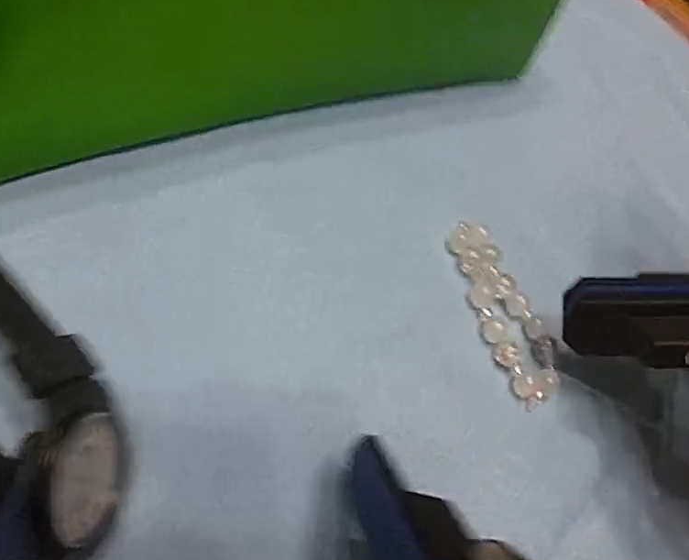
Of the point at 232,351 and the point at 637,396, the more distant from the viewpoint is the point at 637,396.
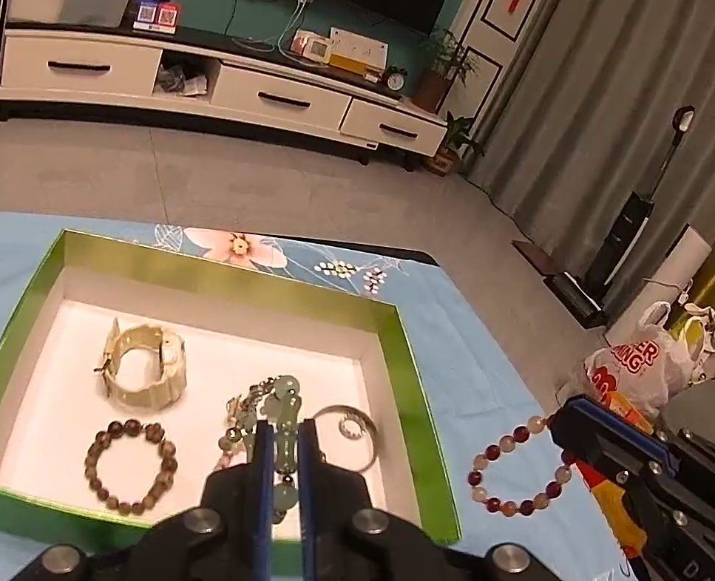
Of the point at 441,401 and the point at 66,387, the more distant from the viewpoint is the point at 441,401.
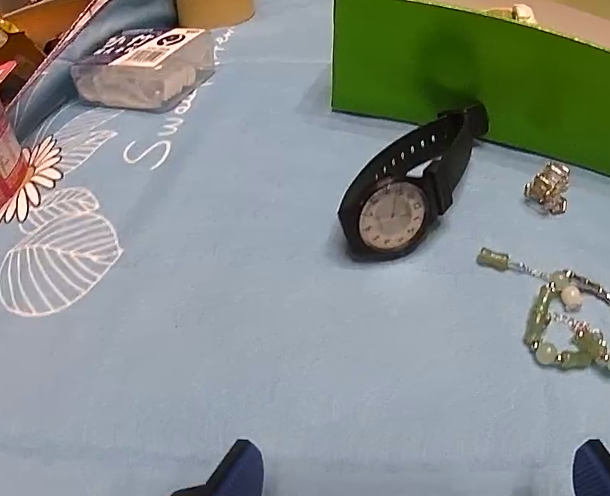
Of the point at 58,95 and the point at 302,1, the more distant from the viewpoint is the point at 302,1.
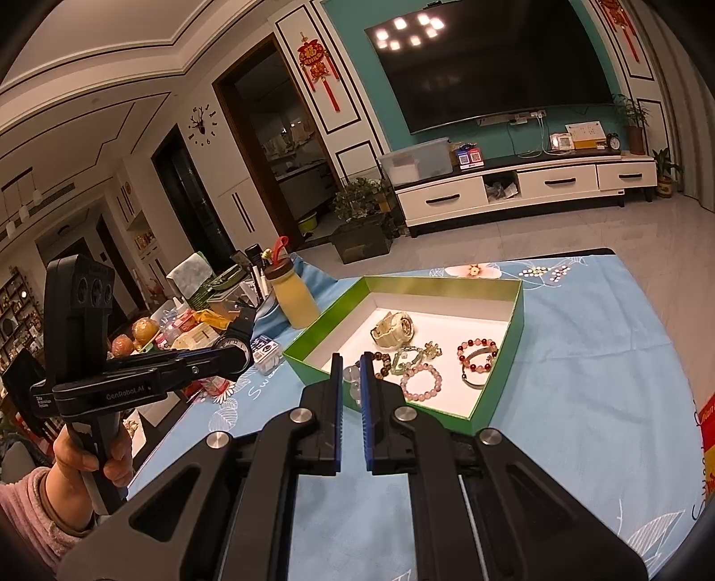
Of the point at 270,123 and the point at 161,193, the more distant from the viewpoint is the point at 270,123.
